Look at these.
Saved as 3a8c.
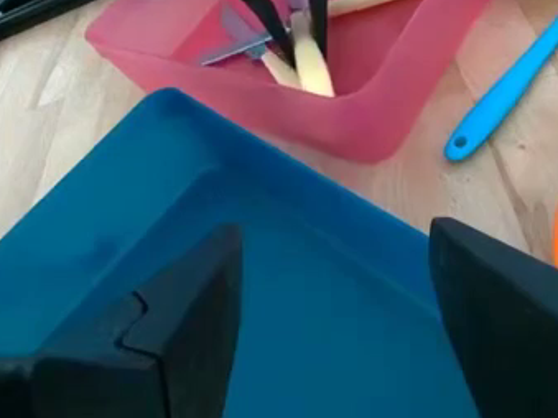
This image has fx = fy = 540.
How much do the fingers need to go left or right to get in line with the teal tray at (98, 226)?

Left by 12.2 cm

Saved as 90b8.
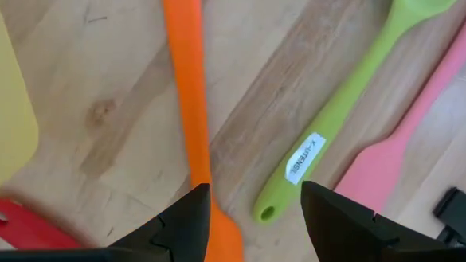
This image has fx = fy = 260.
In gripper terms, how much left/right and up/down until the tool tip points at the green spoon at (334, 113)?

Right by 4.6 cm and up by 2.5 cm

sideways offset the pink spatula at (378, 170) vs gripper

Right by 8.1 cm

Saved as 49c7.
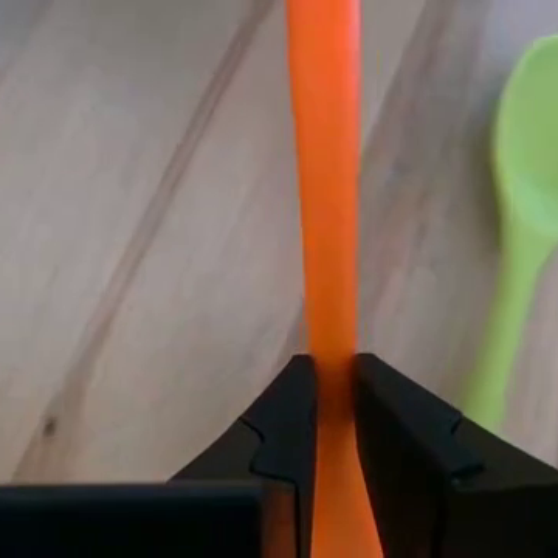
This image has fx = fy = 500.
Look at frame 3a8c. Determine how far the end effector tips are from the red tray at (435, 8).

20.9 cm

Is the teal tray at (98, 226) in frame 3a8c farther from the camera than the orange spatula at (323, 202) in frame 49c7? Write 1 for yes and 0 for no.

1

